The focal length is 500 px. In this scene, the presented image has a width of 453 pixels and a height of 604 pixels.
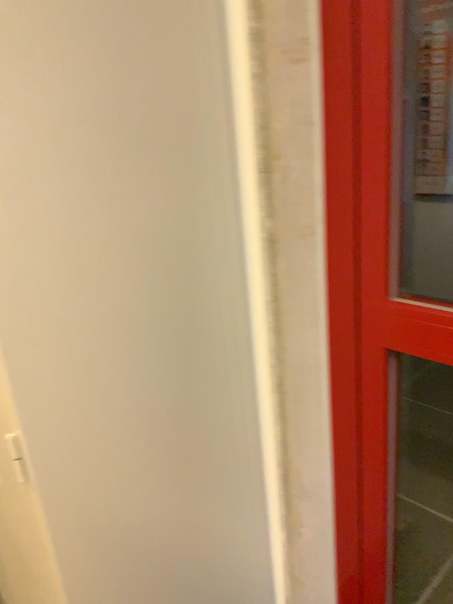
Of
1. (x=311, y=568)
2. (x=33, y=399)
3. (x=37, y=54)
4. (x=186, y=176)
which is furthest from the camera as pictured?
(x=311, y=568)

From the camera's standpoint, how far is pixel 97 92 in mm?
761

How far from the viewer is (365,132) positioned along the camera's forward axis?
33.4 inches

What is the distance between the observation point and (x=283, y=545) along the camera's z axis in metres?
1.23

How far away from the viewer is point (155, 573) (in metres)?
1.04

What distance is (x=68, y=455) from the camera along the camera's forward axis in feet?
2.79

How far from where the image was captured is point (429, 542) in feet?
5.68

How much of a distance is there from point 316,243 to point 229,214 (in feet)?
0.59

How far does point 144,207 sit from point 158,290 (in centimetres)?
15

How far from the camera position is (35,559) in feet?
3.21

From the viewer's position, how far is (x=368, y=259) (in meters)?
0.94

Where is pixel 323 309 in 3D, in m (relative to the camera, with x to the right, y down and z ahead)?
(0.20, 0.03, 1.02)

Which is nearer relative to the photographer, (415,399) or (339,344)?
(339,344)

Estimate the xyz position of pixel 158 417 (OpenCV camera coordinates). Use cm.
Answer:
(-13, 23, 95)

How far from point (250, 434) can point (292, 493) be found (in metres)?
0.17

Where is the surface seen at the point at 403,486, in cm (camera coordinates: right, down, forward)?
(71, 76, 200)

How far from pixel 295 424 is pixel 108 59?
0.82 metres

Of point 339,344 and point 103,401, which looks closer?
point 103,401

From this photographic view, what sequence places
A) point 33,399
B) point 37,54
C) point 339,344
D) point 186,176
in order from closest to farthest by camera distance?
1. point 37,54
2. point 33,399
3. point 186,176
4. point 339,344

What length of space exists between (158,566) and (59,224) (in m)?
0.73

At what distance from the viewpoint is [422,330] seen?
888 mm

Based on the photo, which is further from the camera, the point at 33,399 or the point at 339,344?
the point at 339,344

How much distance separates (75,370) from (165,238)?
27cm
